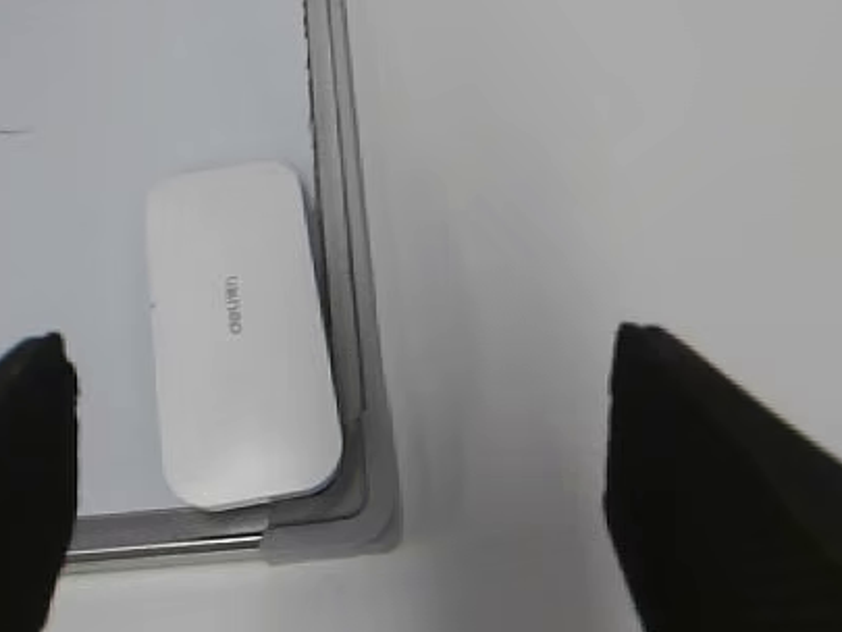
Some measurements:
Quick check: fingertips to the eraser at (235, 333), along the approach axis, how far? Approximately 0.190m.
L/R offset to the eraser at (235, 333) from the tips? 0.031m to the left, more or less.
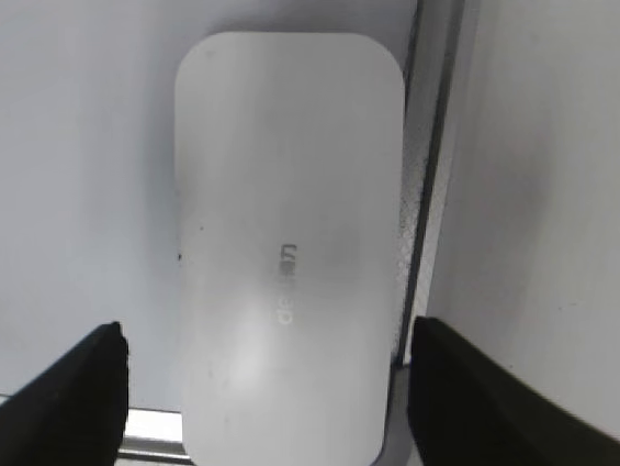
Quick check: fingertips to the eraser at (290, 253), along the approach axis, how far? Approximately 0.029m.
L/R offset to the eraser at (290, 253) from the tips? 0.007m to the right, more or less.
